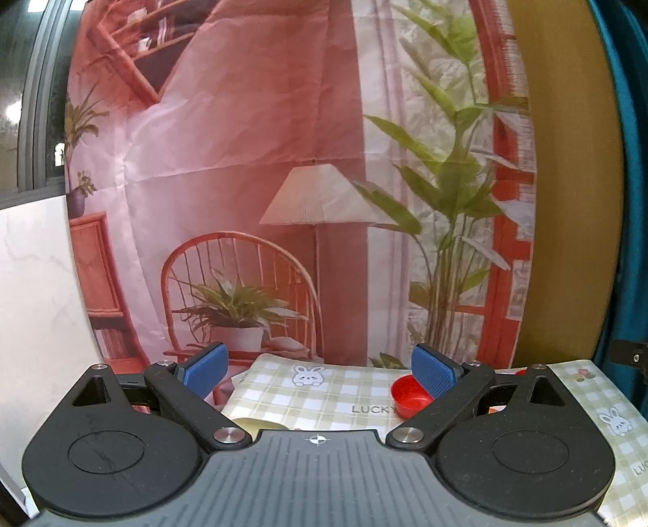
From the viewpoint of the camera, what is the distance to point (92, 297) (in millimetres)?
722

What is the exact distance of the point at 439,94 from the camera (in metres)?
0.49

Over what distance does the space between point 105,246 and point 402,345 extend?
801 mm

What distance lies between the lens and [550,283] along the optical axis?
21.43 inches

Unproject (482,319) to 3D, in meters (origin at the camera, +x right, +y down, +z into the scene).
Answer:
(0.371, 0.119, 0.611)

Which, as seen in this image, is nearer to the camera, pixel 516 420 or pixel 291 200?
pixel 516 420

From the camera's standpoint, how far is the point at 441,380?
0.10 metres

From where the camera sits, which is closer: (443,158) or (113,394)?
(113,394)

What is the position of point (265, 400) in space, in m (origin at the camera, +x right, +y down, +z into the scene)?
(-0.108, 0.271, 0.571)

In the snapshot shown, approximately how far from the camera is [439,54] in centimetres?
46.7

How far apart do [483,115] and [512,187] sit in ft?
0.52

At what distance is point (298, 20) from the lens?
47.3cm

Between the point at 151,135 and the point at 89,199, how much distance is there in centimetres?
27.0

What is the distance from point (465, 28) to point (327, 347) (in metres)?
0.80

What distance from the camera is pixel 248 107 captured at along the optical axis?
1.769 ft

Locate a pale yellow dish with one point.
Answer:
[259, 424]

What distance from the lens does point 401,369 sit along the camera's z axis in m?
0.70
